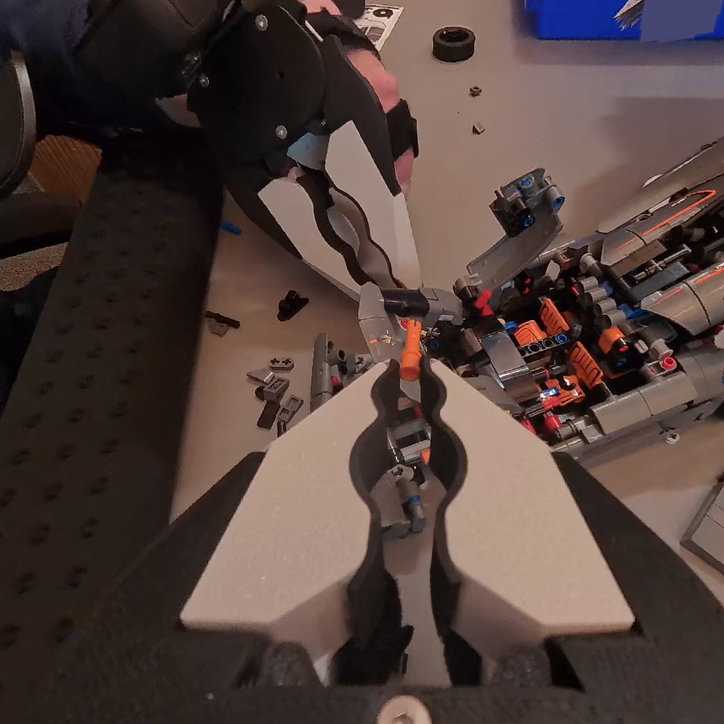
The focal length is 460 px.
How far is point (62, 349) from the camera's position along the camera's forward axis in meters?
0.294

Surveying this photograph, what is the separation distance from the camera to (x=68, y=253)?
0.345 m

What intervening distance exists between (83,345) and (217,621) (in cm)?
27.5

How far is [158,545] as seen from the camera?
2.97 inches

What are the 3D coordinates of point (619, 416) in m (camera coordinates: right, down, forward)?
(0.119, 0.026, 0.198)

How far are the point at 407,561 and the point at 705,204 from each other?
0.744 ft

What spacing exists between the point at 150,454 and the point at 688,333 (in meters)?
0.279

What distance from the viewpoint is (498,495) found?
0.080 m

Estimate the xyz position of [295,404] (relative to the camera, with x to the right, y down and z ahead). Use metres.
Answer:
(-0.037, 0.027, 0.276)

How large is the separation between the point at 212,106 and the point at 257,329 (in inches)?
4.84

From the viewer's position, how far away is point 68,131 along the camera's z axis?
0.412m

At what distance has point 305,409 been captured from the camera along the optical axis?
0.904 ft

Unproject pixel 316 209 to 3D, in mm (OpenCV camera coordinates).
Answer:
(-23, -81, 270)

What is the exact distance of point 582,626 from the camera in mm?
57

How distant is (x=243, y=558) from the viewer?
2.81 inches

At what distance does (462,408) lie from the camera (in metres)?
0.105
